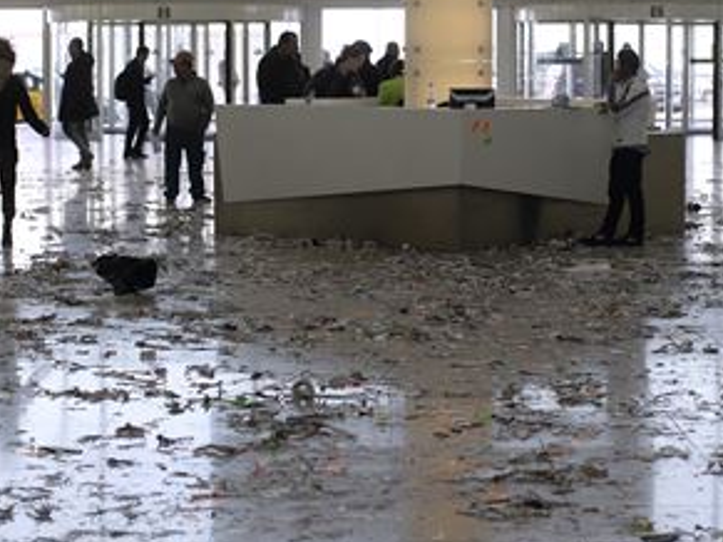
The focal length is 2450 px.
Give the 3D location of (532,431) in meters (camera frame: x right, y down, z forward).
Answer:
(0.67, 0.63, 9.64)

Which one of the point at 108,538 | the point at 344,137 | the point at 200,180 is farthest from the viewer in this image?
the point at 200,180

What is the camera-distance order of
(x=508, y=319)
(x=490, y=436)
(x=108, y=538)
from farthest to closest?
(x=508, y=319) → (x=490, y=436) → (x=108, y=538)

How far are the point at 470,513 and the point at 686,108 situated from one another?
1541 inches

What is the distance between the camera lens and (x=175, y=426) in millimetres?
9791

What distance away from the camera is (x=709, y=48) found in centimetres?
4573

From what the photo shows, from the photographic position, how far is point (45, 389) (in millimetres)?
10865

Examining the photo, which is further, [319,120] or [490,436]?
[319,120]

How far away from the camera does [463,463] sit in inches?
351

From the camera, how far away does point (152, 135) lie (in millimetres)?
45202

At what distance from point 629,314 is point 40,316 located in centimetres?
332

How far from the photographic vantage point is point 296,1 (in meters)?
43.4

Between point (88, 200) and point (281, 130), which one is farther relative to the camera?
point (88, 200)

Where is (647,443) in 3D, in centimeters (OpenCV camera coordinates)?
(109, 66, 933)

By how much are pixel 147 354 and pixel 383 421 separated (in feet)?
8.02

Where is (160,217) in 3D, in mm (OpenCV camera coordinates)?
(-1794, -477, 21912)

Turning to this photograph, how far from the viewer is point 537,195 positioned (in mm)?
19092

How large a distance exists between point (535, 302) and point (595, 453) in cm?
562

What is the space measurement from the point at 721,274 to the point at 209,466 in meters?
8.02

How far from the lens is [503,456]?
906cm

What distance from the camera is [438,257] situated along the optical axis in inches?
708

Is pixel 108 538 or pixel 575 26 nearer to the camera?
pixel 108 538

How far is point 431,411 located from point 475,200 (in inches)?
339
